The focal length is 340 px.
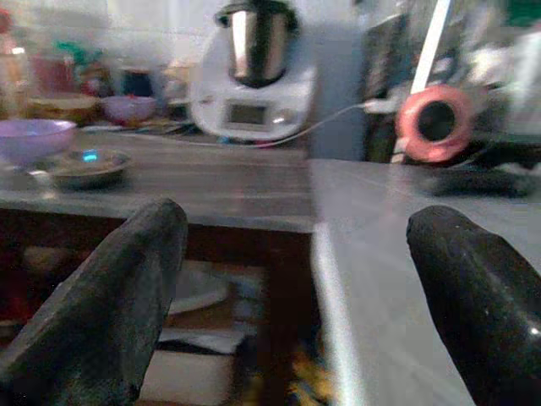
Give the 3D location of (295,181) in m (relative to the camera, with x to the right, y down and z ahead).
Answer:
(0.044, -0.028, 0.568)

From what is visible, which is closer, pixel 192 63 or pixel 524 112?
pixel 524 112

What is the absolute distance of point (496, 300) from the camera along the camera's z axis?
63 millimetres

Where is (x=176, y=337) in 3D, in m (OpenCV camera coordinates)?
(-0.222, 0.334, 0.816)

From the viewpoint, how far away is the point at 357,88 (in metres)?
0.971

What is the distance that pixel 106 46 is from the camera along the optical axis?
100.0 cm

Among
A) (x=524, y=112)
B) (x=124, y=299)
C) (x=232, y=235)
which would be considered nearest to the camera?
(x=124, y=299)

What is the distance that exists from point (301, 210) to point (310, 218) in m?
0.026

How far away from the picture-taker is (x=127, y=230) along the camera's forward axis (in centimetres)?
7.6

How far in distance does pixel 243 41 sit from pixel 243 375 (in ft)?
2.779

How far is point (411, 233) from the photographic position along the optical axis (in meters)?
0.098

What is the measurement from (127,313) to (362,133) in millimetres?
1021

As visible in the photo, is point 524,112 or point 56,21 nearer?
point 524,112

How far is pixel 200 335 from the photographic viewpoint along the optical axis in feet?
2.682

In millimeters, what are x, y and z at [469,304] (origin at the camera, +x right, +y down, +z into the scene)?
(41, 22, 70)

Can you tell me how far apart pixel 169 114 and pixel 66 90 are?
0.261 metres

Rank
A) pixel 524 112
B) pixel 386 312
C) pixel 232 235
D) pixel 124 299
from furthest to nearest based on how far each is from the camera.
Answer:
pixel 524 112, pixel 232 235, pixel 386 312, pixel 124 299

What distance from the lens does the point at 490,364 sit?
0.065 meters

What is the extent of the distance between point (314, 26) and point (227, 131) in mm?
410

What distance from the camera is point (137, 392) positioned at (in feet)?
0.233

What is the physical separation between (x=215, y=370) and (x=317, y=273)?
0.639 meters

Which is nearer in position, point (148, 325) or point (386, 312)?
point (148, 325)

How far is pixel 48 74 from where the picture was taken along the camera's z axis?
0.839 metres
